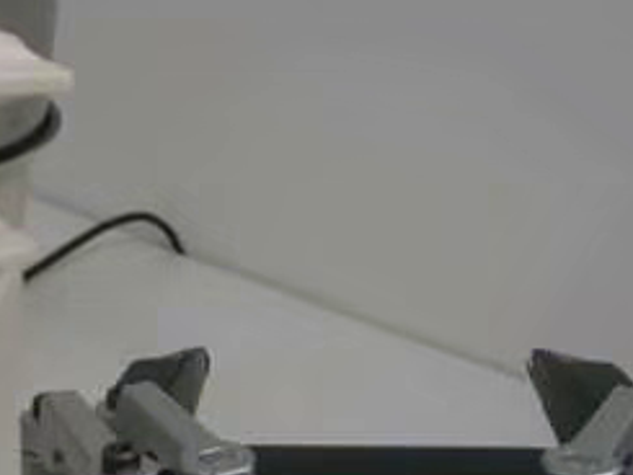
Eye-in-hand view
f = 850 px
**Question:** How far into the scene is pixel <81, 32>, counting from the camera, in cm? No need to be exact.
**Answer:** 66 centimeters.

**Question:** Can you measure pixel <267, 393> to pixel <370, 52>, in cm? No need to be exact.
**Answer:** 23 centimeters.

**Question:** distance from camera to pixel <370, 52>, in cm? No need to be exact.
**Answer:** 55 centimeters.

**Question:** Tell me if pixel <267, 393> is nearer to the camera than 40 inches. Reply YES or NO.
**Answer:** YES.

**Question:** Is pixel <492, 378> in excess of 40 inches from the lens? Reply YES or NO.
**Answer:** NO.

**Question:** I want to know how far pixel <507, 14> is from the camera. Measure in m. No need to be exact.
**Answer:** 0.51 meters.

